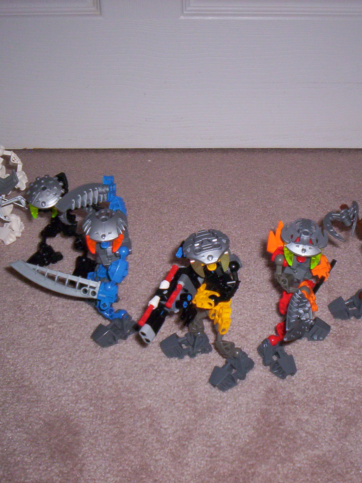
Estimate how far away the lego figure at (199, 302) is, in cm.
63.9
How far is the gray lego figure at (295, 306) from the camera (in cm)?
64.4
